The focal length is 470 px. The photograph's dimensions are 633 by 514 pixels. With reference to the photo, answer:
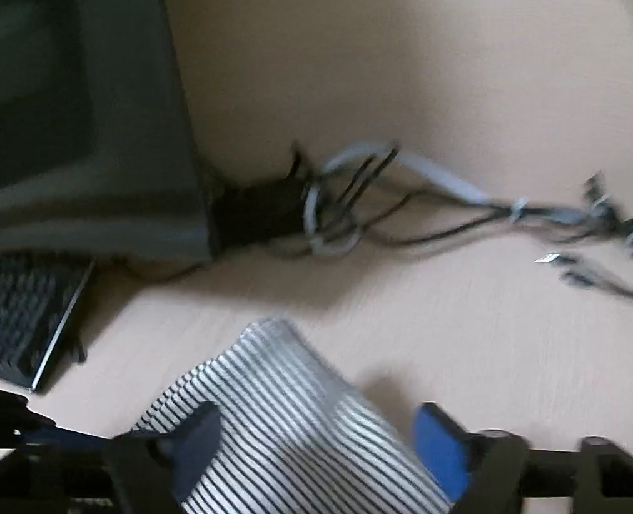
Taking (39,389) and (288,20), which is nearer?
(39,389)

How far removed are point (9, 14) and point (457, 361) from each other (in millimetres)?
396

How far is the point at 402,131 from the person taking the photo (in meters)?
0.42

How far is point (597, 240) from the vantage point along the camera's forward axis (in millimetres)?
353

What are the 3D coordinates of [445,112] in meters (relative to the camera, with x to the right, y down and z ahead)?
(0.114, -0.131, 0.396)

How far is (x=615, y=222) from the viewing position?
340 millimetres

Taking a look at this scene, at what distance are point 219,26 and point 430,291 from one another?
328mm

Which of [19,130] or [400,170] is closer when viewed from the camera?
[19,130]

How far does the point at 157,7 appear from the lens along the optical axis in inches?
8.32

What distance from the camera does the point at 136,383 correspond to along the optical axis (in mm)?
328

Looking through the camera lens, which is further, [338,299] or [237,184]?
[237,184]

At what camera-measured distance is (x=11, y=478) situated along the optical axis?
0.07m

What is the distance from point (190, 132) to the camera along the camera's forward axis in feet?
0.81

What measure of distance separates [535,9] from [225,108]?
1.052 feet

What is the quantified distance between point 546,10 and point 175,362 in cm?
40.8

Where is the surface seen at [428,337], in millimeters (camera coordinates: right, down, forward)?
(77, 55, 311)

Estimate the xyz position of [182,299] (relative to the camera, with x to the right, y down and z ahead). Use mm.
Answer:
(-121, 37, 409)

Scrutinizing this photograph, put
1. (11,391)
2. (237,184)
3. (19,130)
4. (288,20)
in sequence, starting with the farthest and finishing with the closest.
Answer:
(237,184), (288,20), (11,391), (19,130)

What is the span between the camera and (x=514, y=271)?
1.152 feet

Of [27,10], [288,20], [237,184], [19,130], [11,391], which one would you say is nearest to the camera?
[27,10]

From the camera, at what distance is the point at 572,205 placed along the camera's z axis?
1.276 ft

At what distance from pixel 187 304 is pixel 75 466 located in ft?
1.08

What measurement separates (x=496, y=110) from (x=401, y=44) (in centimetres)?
10.0
